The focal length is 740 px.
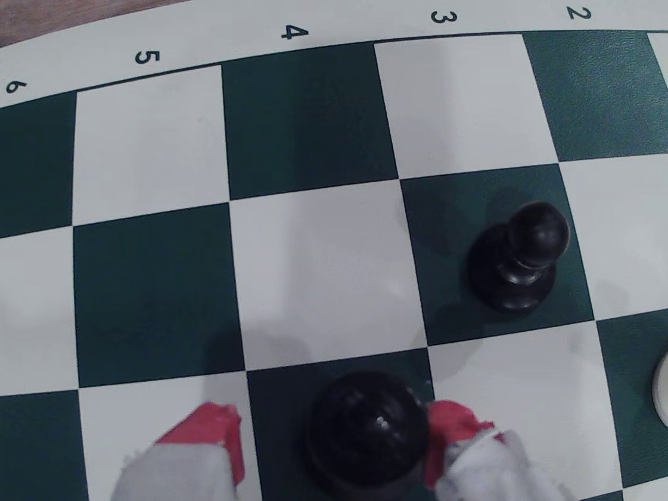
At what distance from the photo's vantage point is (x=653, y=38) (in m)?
0.17

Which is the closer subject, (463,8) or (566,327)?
(566,327)

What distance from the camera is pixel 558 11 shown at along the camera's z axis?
0.575 feet

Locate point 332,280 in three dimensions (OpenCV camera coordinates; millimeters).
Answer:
(0, 6, 152)

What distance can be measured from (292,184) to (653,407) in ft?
0.30

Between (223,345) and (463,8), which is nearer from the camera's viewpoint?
(223,345)

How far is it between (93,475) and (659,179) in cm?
14.3

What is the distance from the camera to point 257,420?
143mm

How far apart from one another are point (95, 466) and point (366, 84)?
10.4 centimetres

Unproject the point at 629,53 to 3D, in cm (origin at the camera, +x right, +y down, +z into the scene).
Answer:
(7.6, -5.2, 17.1)

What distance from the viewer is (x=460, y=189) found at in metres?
0.16

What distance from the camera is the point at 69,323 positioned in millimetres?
150

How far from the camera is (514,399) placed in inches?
5.64

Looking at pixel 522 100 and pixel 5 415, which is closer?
pixel 5 415

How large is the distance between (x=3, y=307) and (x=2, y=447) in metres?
0.03

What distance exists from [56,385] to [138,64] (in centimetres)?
8.0

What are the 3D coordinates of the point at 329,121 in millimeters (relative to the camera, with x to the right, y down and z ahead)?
(-1, -29, 164)

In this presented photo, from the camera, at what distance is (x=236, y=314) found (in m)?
0.15

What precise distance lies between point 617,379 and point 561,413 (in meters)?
0.01

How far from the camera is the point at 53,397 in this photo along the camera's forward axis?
144mm

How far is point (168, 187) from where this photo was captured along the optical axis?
0.523 feet
